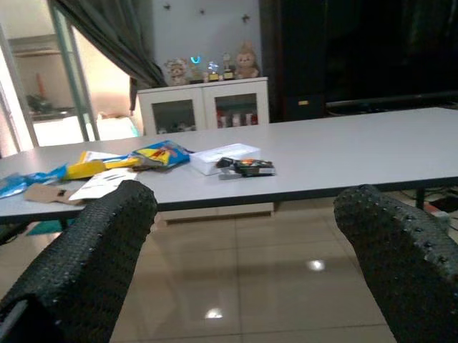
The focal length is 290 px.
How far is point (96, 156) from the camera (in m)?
0.726
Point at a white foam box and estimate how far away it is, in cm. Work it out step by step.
Pixel: (204, 160)
Edge pixels: (191, 166), (260, 150)
Span in the image = sqrt((260 - 191)**2 + (166 - 150)**2) = 71 px
Physical span ~ 16.0 cm
Distance = focal length * physical span / span in the image = 290 * 16.0 / 71 = 65.4 cm
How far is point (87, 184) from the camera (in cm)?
56.3
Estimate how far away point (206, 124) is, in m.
1.577
